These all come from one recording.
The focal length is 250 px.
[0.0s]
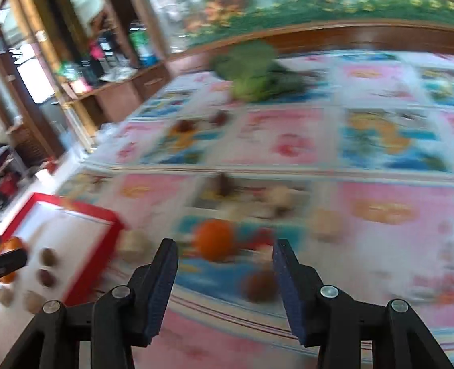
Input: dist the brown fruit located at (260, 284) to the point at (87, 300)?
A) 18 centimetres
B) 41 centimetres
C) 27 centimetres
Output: A)
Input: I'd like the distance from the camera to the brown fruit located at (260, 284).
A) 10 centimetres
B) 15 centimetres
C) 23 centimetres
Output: B)
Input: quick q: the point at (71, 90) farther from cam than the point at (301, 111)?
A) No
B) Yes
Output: B)
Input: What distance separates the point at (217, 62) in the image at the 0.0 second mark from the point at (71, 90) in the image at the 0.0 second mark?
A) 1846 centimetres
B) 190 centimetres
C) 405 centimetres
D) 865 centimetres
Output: B)
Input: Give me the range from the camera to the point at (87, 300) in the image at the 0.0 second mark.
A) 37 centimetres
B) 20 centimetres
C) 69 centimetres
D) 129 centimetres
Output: B)
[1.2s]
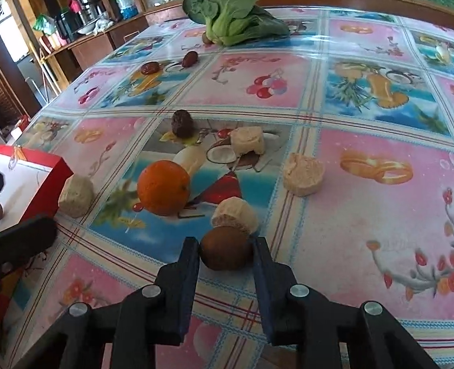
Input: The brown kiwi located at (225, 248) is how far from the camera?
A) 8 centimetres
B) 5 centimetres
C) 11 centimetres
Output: C)
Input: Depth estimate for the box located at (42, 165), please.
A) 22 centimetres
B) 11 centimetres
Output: A)
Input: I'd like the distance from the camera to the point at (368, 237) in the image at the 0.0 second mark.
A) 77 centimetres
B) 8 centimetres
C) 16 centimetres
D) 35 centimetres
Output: C)
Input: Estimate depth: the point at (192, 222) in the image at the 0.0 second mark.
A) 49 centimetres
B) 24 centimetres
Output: B)
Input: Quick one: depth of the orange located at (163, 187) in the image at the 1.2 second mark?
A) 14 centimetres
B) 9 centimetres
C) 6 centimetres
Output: A)
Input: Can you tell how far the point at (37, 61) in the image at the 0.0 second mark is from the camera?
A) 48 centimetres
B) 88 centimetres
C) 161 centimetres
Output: C)
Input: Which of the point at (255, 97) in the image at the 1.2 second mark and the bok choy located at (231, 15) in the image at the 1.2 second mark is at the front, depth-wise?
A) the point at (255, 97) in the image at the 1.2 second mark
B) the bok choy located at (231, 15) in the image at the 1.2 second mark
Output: A)
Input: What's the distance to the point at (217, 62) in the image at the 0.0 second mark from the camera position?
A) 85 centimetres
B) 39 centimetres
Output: B)
